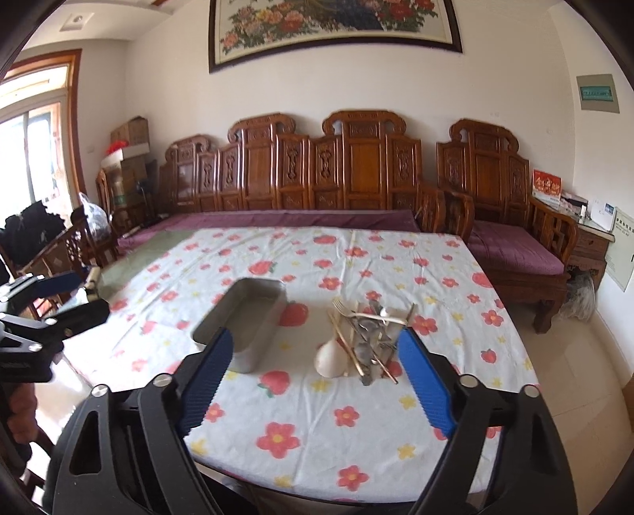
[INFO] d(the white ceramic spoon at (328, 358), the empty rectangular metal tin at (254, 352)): 11.8 cm
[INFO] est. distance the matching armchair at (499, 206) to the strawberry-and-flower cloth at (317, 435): 159.2 cm
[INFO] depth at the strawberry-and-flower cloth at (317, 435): 26.7 cm
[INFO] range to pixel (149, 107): 153.2 cm
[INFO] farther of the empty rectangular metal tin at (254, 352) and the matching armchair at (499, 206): the matching armchair
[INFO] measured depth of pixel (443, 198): 82.7 cm
